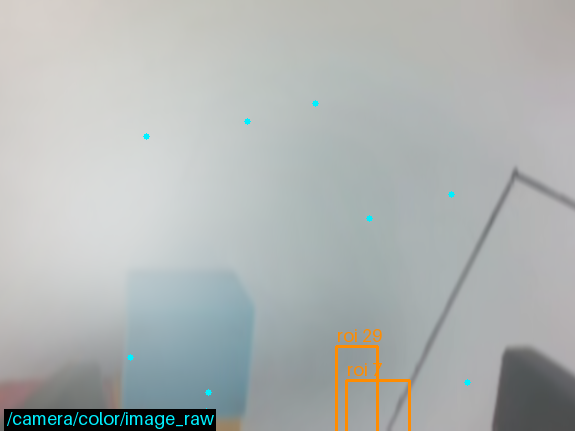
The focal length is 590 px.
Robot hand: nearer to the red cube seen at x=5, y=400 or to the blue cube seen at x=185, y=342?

The blue cube.

